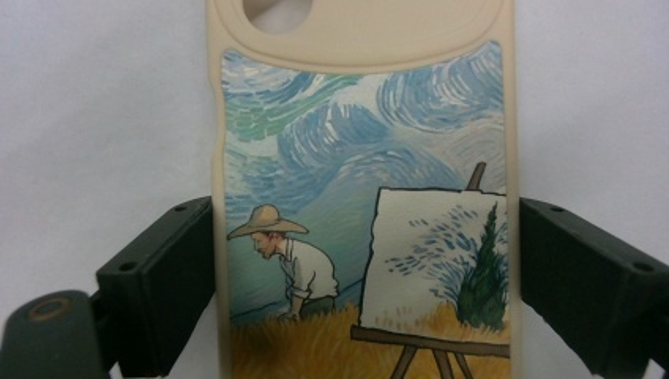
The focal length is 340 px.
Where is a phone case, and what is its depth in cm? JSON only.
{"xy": [365, 172], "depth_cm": 7.8}
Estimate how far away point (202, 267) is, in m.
0.08
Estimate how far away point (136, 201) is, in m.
0.10
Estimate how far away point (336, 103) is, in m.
0.08
